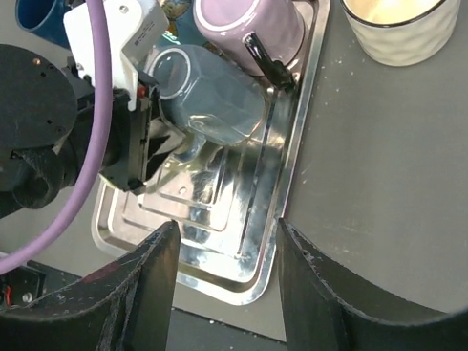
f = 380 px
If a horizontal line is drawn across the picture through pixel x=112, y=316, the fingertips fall above it.
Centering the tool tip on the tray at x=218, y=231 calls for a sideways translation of 0.016 m left.
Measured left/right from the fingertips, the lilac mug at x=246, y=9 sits 0.013 m right.
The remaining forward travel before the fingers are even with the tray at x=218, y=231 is 0.140 m.
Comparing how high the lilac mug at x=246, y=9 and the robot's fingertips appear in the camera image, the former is higher.
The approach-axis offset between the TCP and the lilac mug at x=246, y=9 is 0.246 m.
